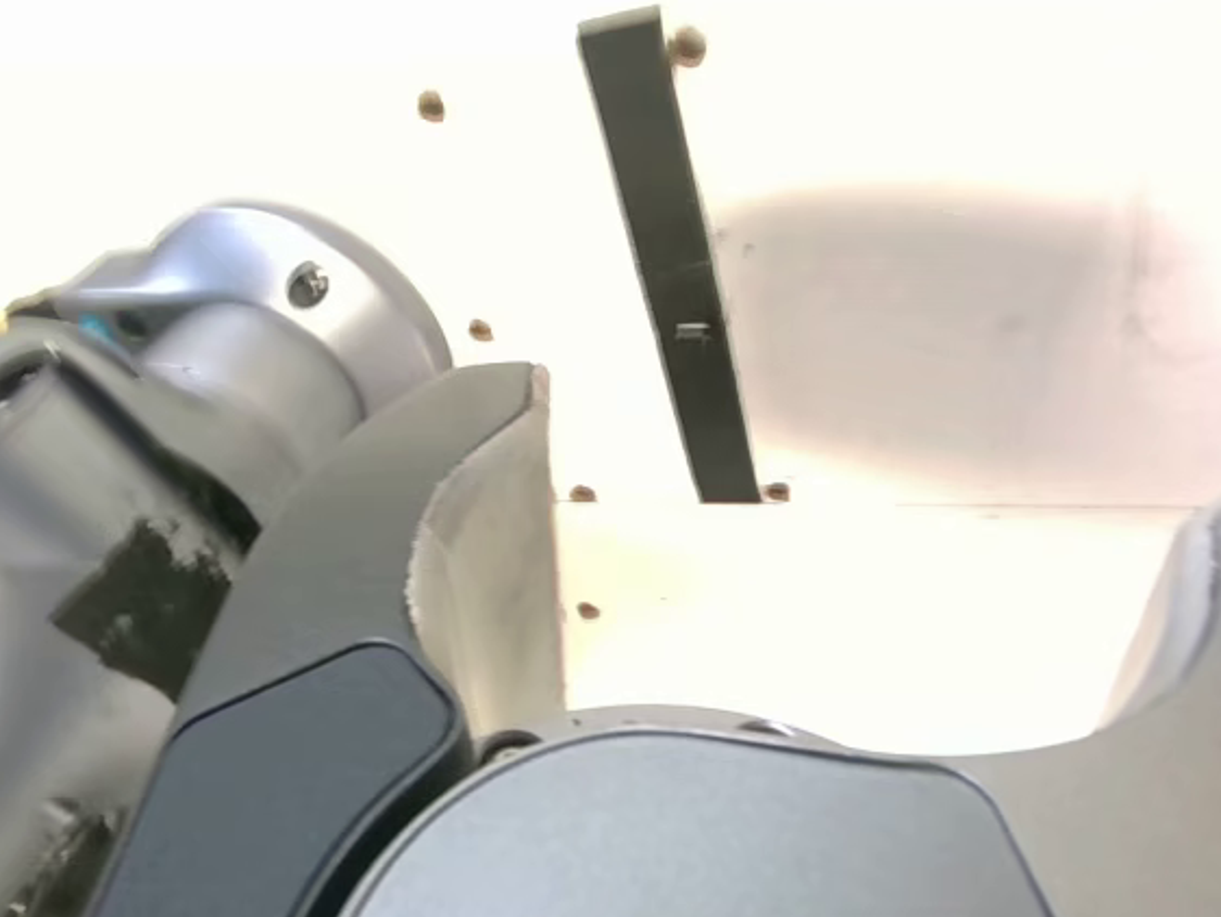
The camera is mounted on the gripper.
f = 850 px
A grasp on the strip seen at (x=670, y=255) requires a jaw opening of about 19 millimeters.
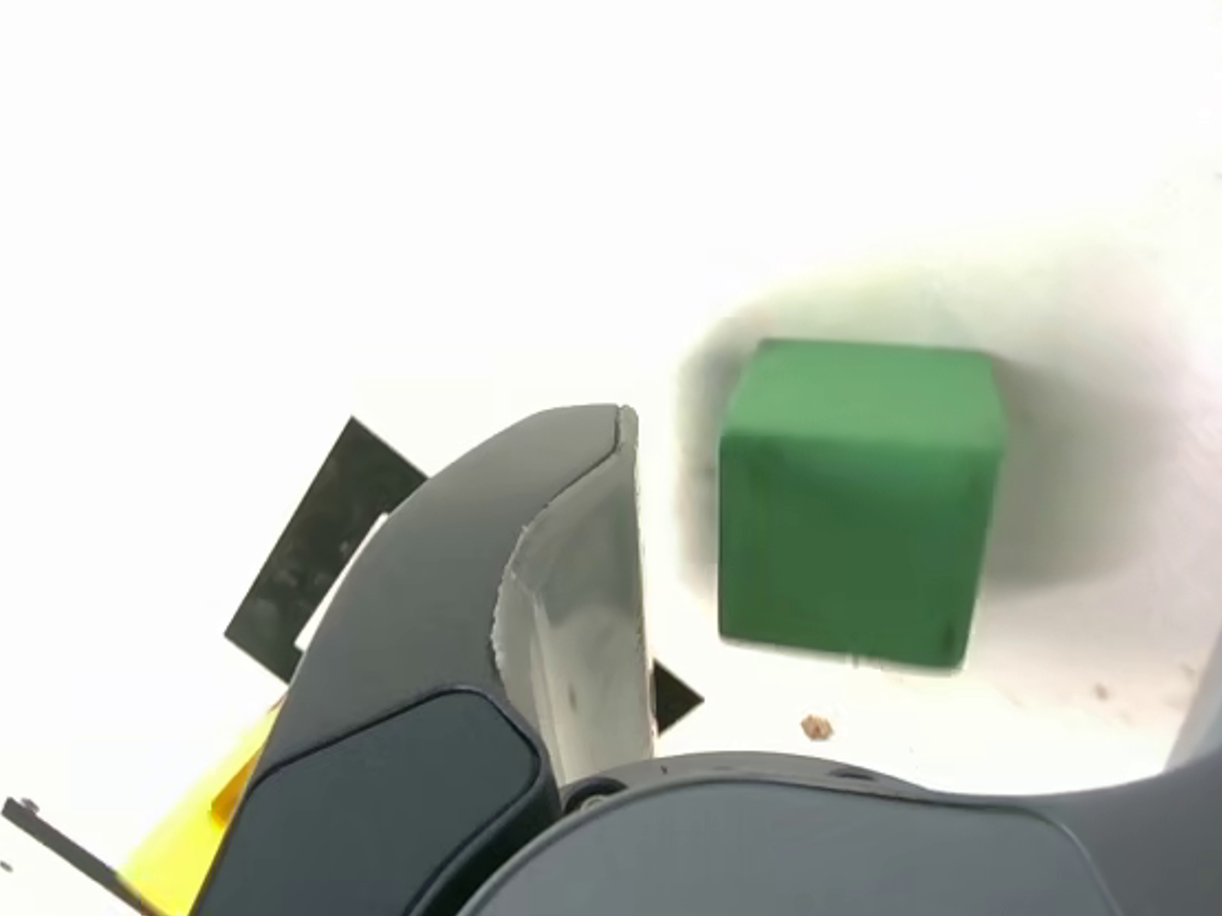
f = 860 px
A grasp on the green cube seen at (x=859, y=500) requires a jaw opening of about 40 millimeters.
